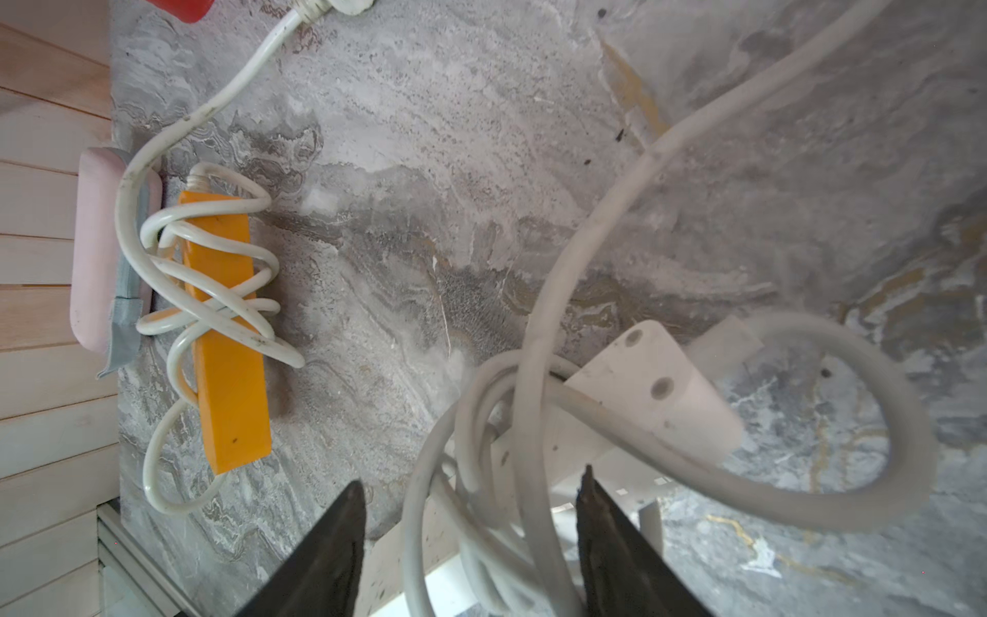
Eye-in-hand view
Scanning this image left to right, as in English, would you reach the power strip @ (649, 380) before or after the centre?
after
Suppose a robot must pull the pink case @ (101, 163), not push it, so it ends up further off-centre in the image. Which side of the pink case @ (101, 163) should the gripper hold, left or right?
left
